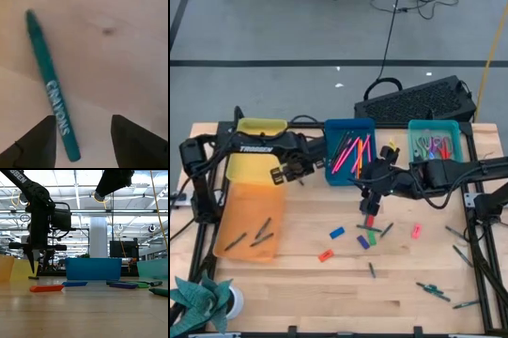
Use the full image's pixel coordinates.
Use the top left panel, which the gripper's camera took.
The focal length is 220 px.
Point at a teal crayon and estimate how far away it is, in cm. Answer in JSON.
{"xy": [52, 87], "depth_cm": 12.1}
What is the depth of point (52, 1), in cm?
11.2
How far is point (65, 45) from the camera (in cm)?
11.8
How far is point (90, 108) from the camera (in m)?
0.127
